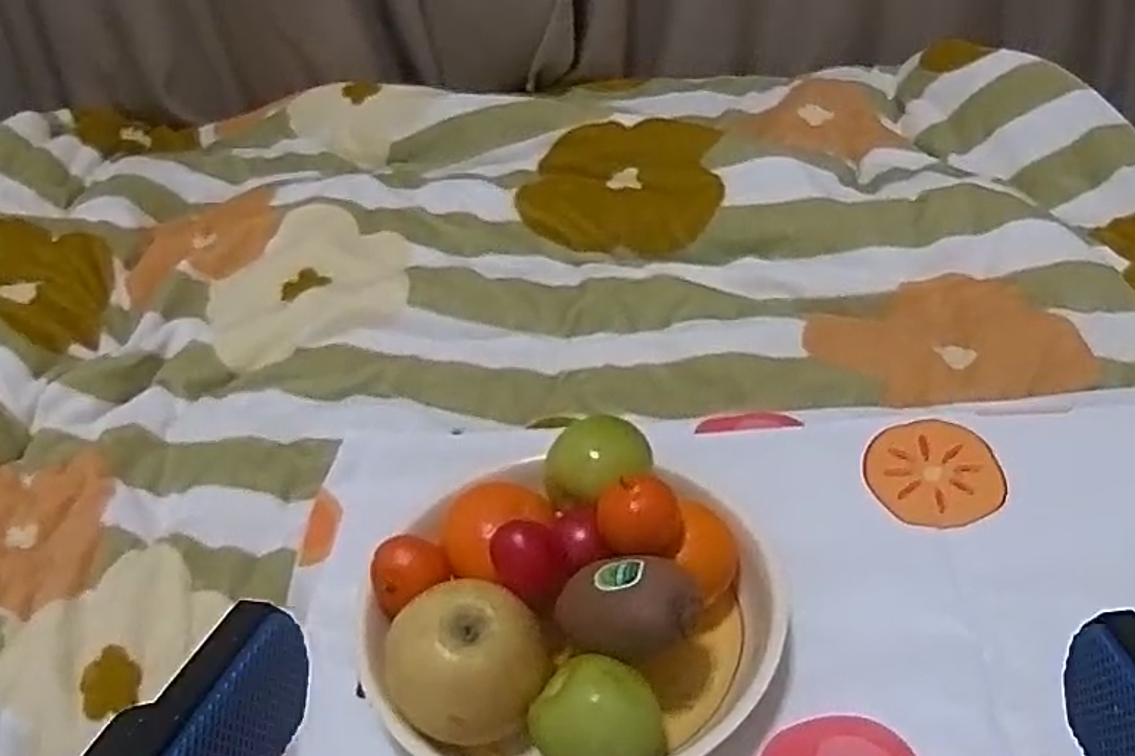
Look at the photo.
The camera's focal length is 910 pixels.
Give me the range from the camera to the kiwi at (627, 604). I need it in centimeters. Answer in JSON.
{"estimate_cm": 35.0}
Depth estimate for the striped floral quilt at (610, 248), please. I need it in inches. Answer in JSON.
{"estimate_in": 40.3}
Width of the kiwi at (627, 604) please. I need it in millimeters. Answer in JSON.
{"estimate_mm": 52}
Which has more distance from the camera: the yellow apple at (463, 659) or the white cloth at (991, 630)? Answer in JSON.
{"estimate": "white cloth"}
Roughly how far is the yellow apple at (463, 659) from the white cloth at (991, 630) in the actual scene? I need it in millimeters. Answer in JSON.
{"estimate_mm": 248}
